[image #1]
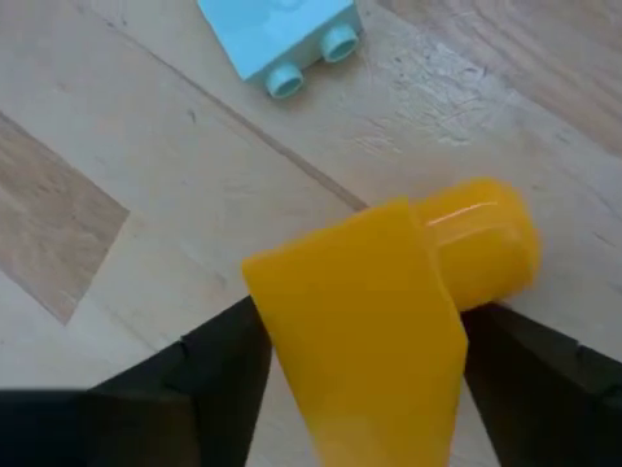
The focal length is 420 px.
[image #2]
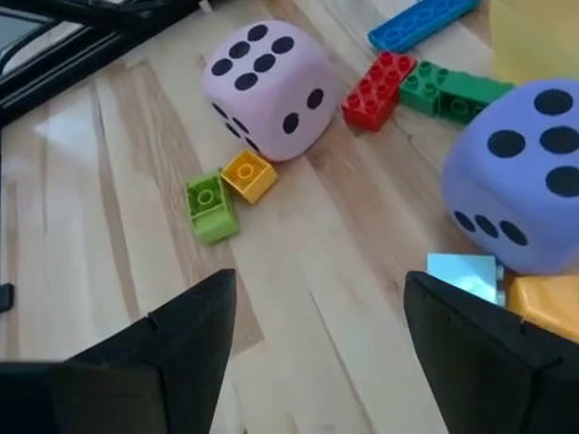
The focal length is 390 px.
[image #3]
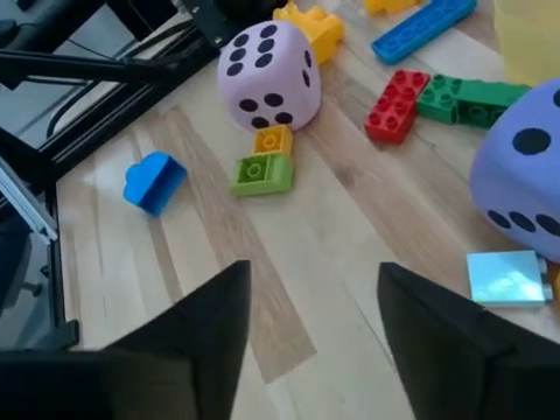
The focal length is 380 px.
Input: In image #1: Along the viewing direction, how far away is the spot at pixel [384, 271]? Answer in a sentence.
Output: The camera depth at the spot at pixel [384, 271] is 8.1 cm.
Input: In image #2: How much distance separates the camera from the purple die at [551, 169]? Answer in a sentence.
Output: The distance between the lens and the purple die at [551, 169] is 18.5 cm.
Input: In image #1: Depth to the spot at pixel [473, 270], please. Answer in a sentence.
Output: The spot at pixel [473, 270] sits 8.2 cm from the camera.
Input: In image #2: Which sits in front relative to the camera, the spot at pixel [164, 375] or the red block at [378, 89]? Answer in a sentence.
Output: The nearer to the camera, of the spot at pixel [164, 375] and the red block at [378, 89], is the spot at pixel [164, 375].
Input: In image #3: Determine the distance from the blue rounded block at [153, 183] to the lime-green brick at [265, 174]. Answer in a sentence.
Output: The blue rounded block at [153, 183] and the lime-green brick at [265, 174] are 13.2 cm apart.
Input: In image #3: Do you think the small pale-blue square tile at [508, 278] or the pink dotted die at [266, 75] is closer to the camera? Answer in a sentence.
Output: For the small pale-blue square tile at [508, 278] versus the pink dotted die at [266, 75], closer to the camera is the small pale-blue square tile.
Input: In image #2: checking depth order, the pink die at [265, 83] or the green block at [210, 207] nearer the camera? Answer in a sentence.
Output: Comparing how far the pink die at [265, 83] and the green block at [210, 207] are from the camera, the nearer is the pink die.
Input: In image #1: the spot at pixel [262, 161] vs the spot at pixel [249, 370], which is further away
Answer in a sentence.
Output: Ranking the spot at pixel [262, 161] and the spot at pixel [249, 370] by depth, the farther comes out as the spot at pixel [262, 161].
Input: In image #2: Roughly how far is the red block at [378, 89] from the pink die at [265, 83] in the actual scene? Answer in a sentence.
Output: The distance from the red block at [378, 89] to the pink die at [265, 83] is 9.6 cm.
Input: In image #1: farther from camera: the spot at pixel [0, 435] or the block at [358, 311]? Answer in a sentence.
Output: Depth comparison of the spot at pixel [0, 435] and the block at [358, 311]: the farther is the block at [358, 311].
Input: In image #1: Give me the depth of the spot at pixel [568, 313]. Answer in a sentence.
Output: Measured from the camera, the spot at pixel [568, 313] is 10.0 cm away.
